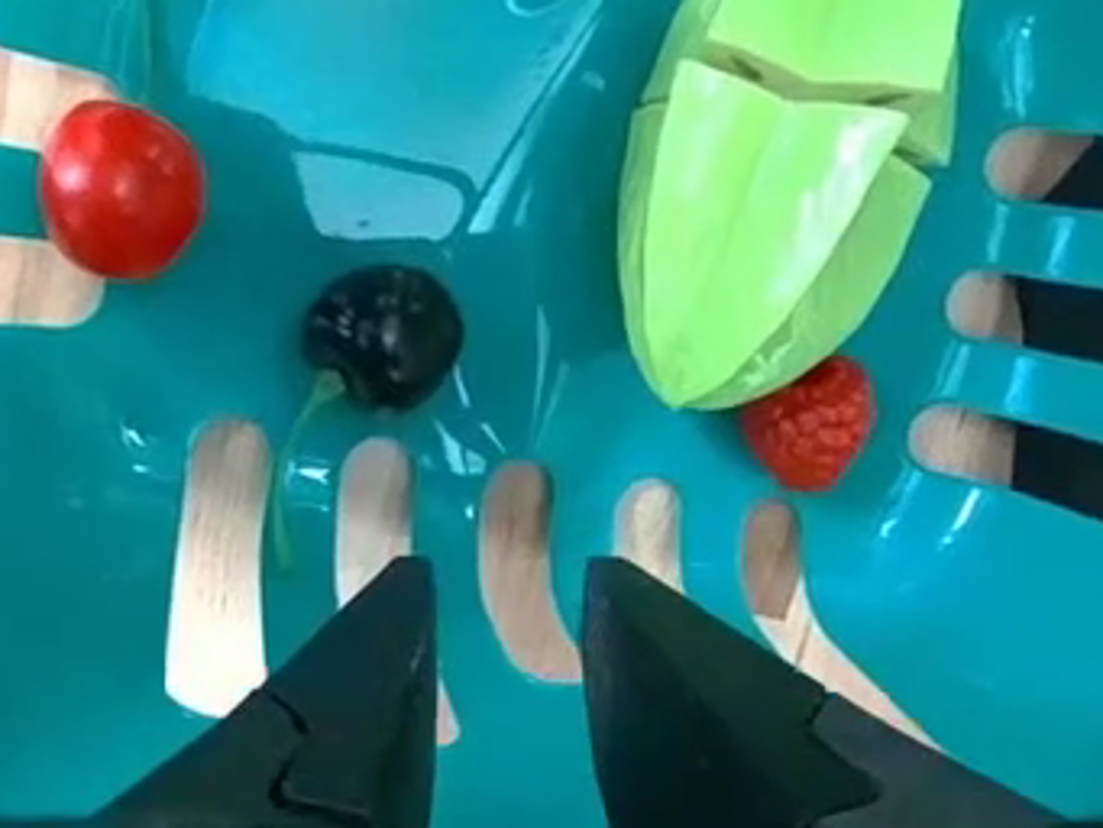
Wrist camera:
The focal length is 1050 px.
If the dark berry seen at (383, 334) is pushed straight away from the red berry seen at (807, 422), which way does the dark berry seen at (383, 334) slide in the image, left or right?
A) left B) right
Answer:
A)
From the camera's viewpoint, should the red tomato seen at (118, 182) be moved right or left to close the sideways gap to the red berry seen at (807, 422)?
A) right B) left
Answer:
A)
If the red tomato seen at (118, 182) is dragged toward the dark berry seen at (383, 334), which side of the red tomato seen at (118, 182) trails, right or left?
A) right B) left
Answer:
B)
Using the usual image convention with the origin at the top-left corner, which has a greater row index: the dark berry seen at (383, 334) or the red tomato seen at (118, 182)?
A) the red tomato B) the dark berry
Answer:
B)
